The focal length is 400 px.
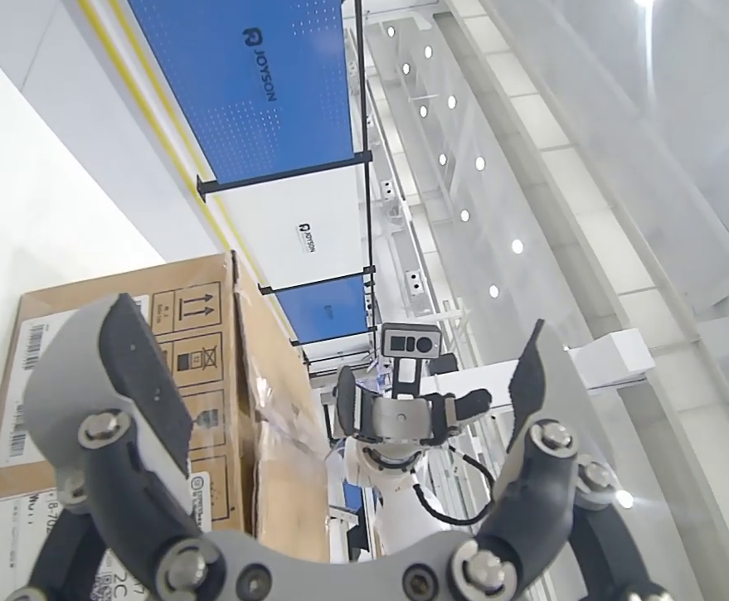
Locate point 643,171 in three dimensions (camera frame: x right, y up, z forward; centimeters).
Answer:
(318.3, 147.8, 460.4)

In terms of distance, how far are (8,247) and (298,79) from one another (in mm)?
2170

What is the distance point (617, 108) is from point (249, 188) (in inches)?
177.91

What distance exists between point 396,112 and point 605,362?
5480mm

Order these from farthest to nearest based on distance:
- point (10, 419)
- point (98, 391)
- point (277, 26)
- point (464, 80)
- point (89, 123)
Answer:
1. point (464, 80)
2. point (277, 26)
3. point (89, 123)
4. point (10, 419)
5. point (98, 391)

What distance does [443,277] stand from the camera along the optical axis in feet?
24.116

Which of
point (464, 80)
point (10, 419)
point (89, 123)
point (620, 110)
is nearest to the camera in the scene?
point (10, 419)

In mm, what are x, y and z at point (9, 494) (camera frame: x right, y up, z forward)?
(-202, -111, 201)

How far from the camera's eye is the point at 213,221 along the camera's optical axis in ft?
9.163

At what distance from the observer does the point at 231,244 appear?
3.153 m

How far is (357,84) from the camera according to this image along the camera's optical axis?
7.464ft

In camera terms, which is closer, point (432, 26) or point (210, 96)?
point (210, 96)

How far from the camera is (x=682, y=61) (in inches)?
151.84

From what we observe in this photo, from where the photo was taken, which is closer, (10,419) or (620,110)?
(10,419)

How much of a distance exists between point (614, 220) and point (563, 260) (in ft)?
2.714

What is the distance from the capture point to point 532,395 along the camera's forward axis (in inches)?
4.18

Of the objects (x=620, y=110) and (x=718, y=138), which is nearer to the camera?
(x=718, y=138)

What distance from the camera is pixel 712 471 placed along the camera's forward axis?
4169 mm

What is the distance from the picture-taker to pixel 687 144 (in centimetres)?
405.9

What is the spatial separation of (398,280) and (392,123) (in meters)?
2.963

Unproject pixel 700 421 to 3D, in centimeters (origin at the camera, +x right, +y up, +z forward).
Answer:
(370.0, -133.6, 437.2)

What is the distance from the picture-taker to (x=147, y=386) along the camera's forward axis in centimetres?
8.9

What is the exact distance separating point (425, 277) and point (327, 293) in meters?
3.569
